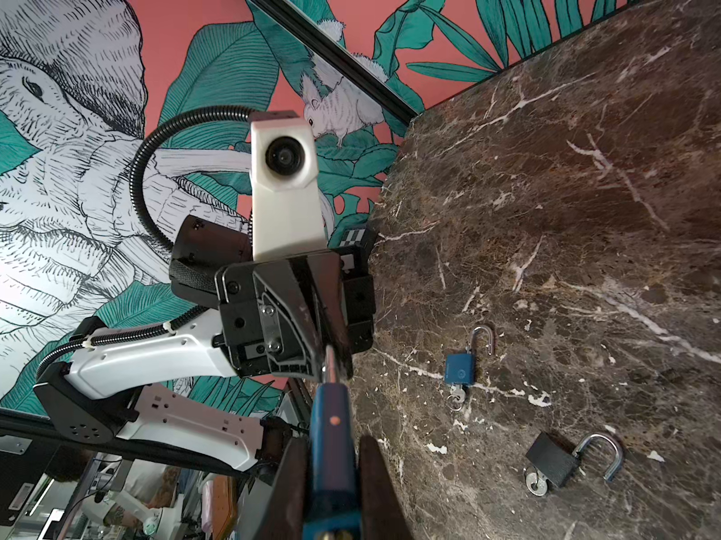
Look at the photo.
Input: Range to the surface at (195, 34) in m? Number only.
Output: 0.64
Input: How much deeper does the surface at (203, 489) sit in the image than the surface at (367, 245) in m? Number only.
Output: 0.17
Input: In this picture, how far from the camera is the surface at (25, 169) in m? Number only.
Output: 0.53
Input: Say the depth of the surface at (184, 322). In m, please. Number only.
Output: 0.32
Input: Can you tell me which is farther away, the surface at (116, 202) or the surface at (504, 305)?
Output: surface at (116, 202)
